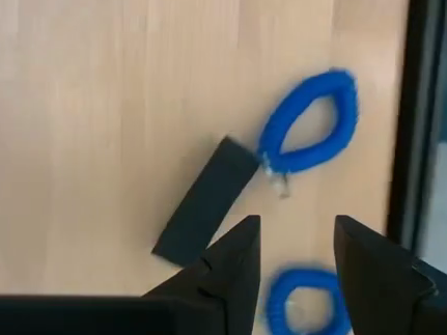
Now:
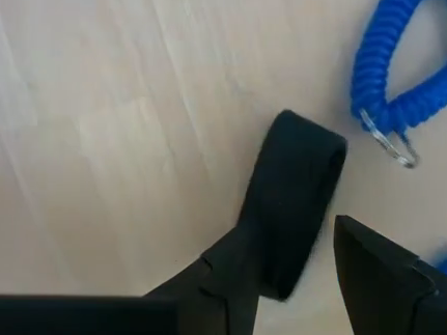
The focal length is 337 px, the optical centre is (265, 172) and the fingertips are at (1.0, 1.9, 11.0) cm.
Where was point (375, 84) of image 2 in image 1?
[277, 139]
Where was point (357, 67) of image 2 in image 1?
[268, 125]
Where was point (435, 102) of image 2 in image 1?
[310, 160]
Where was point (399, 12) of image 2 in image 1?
[303, 100]
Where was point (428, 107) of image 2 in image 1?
[305, 162]
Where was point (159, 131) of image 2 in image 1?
[117, 118]
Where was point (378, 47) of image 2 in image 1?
[285, 116]
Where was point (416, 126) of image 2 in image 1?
[294, 172]
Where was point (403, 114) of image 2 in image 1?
[289, 162]
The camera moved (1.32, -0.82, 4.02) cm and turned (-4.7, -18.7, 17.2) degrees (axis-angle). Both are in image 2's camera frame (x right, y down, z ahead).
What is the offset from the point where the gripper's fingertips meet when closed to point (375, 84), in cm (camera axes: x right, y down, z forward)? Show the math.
Same point in image 1: (277, 139)
Lens distortion: small
Corrected for the turn = (277, 139) rotated by (4.7, 18.7, -17.2) degrees = (376, 88)
Disparity in y = 88 - 84 = 4 px, too small to triangulate
Depth by eye: about 9.6 cm
Right of the camera = (x - centre x) * depth / focal length = (375 - 265) * 9.6 / 337 = 3.1 cm
Down from the camera = (y - centre y) * depth / focal length = (84 - 172) * 9.6 / 337 = -2.5 cm
From the fingertips = (right, down, depth) - fingertips = (3.1, -2.5, 9.6) - (1.0, 1.9, 11.0) = (2.1, -4.4, -1.4) cm
Between the fingers? no
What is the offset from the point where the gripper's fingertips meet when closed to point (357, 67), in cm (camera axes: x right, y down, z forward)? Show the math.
Same point in image 1: (268, 125)
Lens distortion: small
Corrected for the turn = (268, 125) rotated by (4.7, 18.7, -17.2) degrees = (362, 78)
Disparity in y = 78 - 67 = 11 px
Pixels from centre = 78 - 172 = -94 px
Depth = (focal length * move down - pixels from centre * move ahead) / disparity = (337 * (-0.82) - (-94) * 4.02) / 11 = (-276.34 - (-377.88)) / 11 = 101.54 / 11 = 9.2 cm
Right of the camera = (x - centre x) * depth / focal length = (357 - 265) * 9.2 / 337 = 2.5 cm
Down from the camera = (y - centre y) * depth / focal length = (67 - 172) * 9.2 / 337 = -2.9 cm
From the fingertips = (right, down, depth) - fingertips = (2.5, -2.9, 9.2) - (1.0, 1.9, 11.0) = (1.5, -4.8, -1.8) cm
Between the fingers? no
